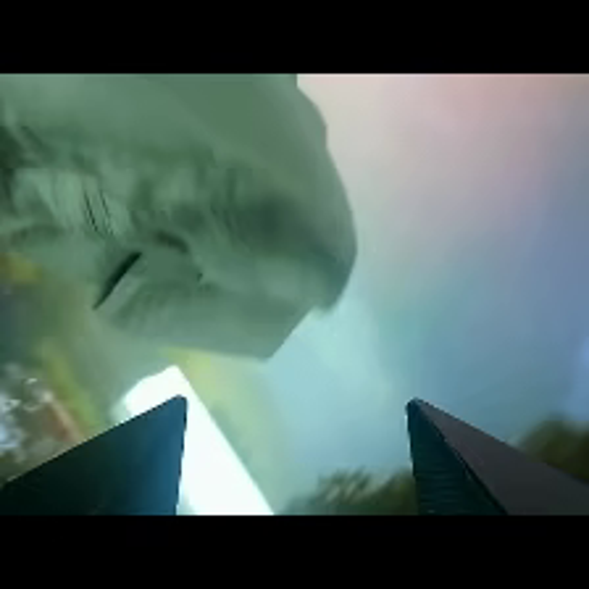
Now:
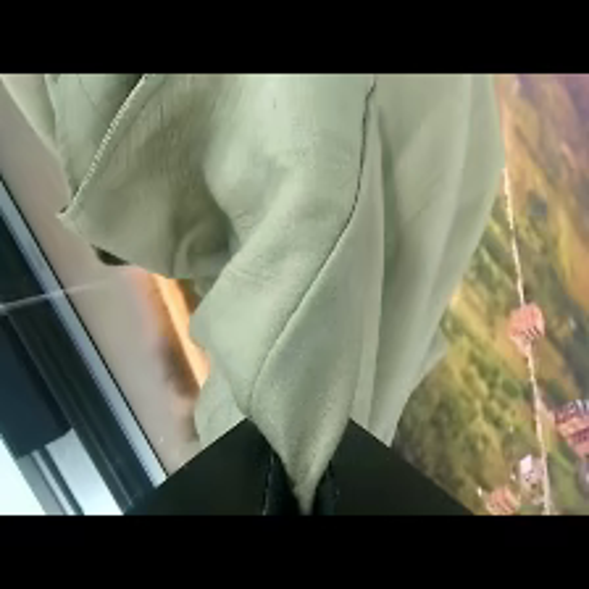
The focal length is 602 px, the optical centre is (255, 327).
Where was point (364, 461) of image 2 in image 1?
on the gripper
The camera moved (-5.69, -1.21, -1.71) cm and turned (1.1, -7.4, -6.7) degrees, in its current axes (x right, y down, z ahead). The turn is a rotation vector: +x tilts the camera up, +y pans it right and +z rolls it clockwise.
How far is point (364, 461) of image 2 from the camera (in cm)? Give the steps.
Match in image 1: it moves with the camera, so can't triangulate
Depth by eye: about 12.2 cm
